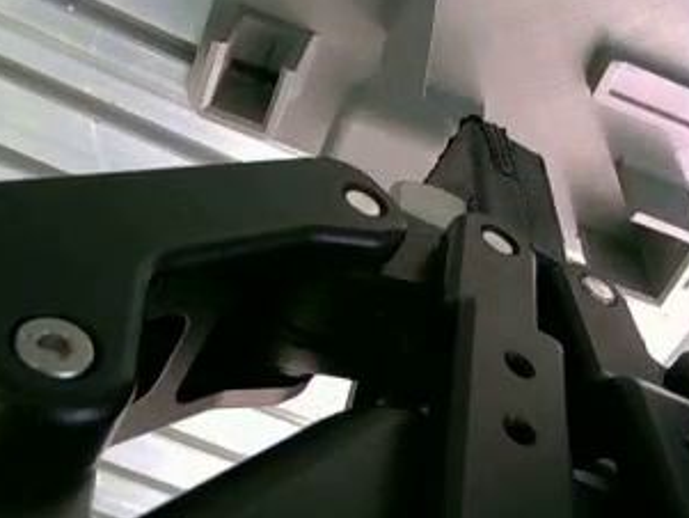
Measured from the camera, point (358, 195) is 0.121 m away.
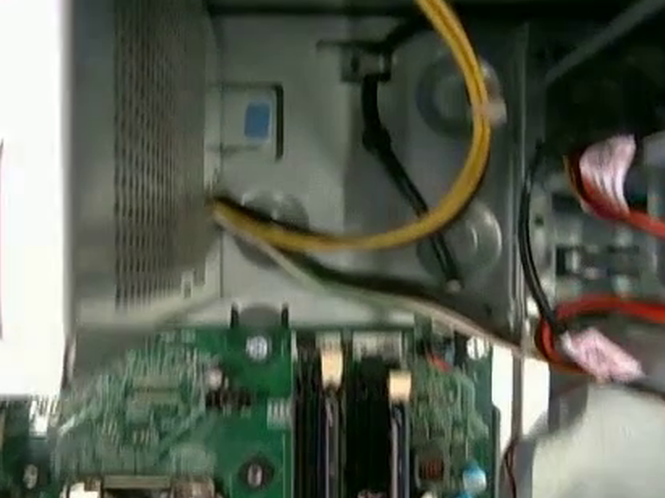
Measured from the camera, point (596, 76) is 0.193 m away.
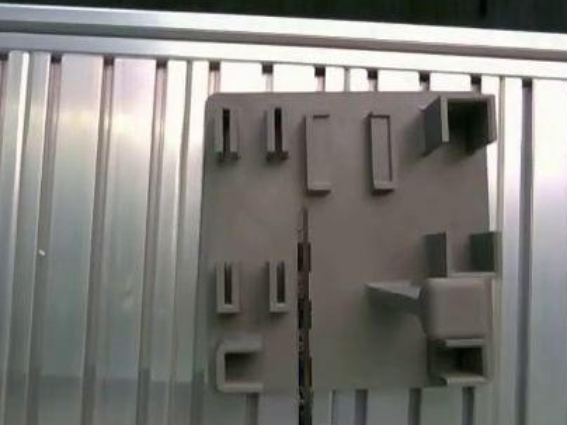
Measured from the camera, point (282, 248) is 0.402 m away.
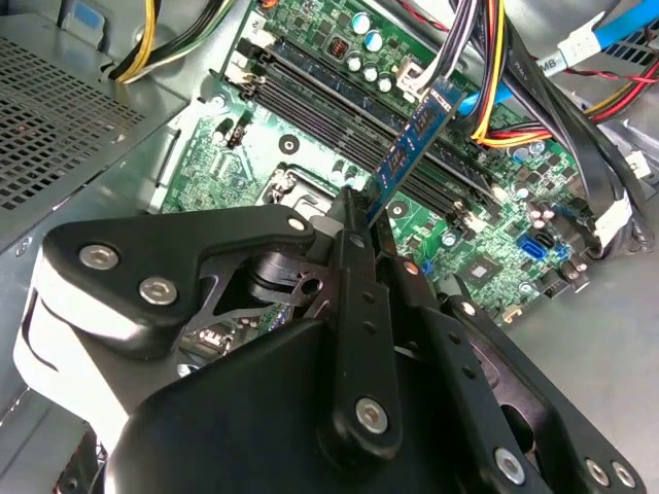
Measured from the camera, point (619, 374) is 0.209 m away.
